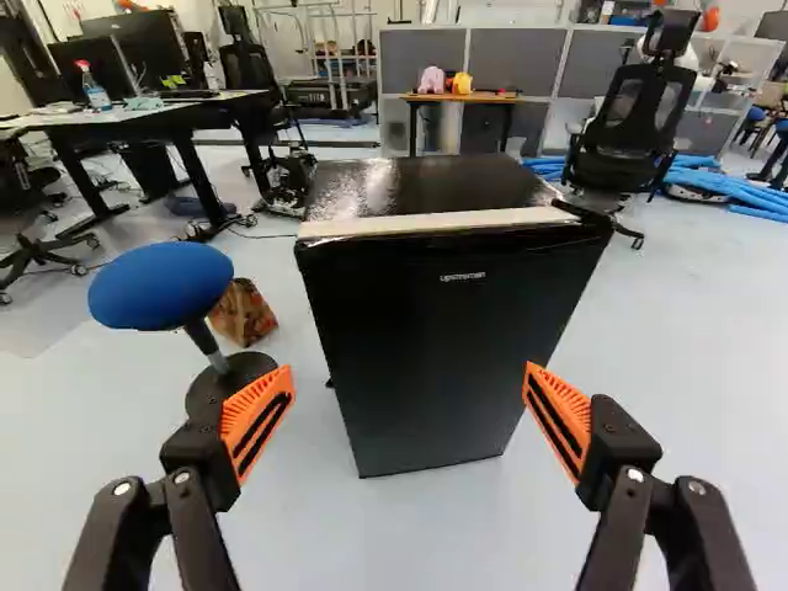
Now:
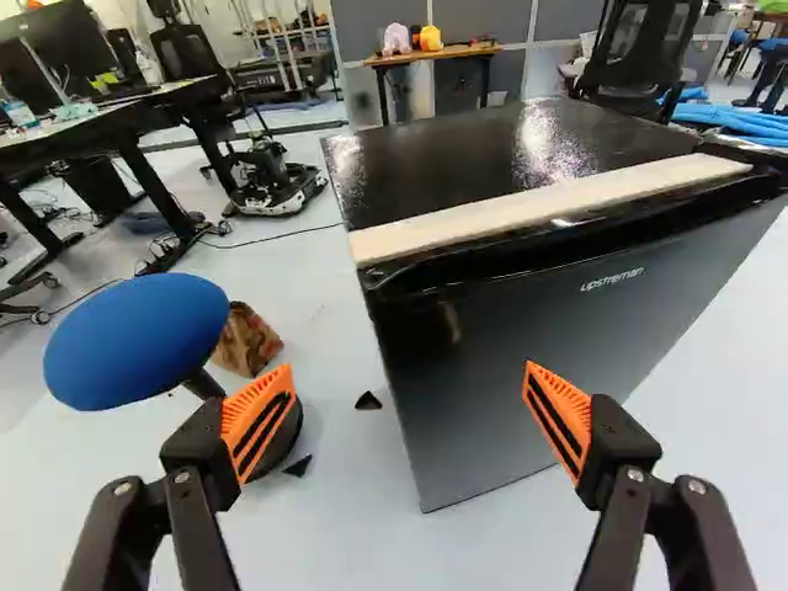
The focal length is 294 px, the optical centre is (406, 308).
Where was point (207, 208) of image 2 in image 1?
[240, 201]
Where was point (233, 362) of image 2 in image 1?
[232, 331]
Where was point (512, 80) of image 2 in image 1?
[532, 129]
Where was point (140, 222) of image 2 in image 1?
[180, 204]
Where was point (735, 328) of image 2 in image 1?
[683, 376]
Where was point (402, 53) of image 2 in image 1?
[435, 93]
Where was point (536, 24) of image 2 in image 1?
[561, 82]
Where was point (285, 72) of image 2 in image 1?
[334, 92]
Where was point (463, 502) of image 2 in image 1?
[397, 477]
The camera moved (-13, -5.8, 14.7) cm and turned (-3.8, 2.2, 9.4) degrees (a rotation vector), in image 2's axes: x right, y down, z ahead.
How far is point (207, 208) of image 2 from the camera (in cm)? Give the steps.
Match in image 1: (240, 201)
Lens distortion: small
Corrected for the turn = (240, 201) rotated by (3.8, -2.2, -9.4) degrees = (203, 207)
Disparity in x = 203 − 207 = -4 px, too small to triangulate
Depth by eye ≈ 223.3 cm
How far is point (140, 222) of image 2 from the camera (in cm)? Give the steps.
Match in image 1: (180, 204)
Lens distortion: small
Corrected for the turn = (180, 204) rotated by (3.8, -2.2, -9.4) degrees = (140, 220)
Disparity in y = 220 − 222 = -2 px, too small to triangulate
Depth by eye ≈ 215.4 cm
